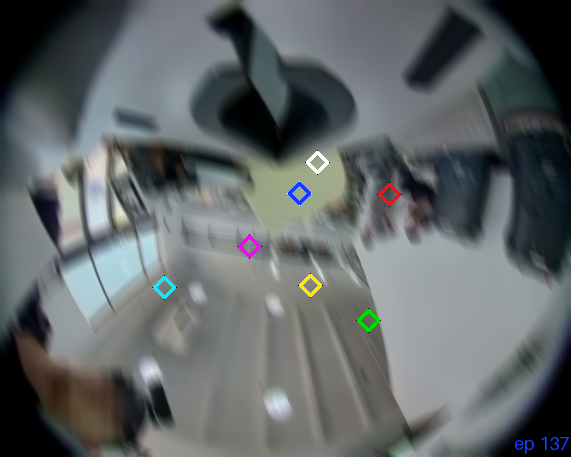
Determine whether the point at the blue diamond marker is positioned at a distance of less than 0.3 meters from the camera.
yep

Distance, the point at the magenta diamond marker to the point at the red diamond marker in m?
5.08 meters

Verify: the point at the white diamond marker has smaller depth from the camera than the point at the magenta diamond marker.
yep

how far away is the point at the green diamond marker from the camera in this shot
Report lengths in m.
5.24 meters

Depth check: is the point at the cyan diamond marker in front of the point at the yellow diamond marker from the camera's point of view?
yep

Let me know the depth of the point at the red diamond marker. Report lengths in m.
2.25 meters

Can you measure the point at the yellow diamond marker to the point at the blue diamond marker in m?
6.66 meters

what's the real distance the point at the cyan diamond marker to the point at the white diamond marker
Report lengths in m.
5.77 meters

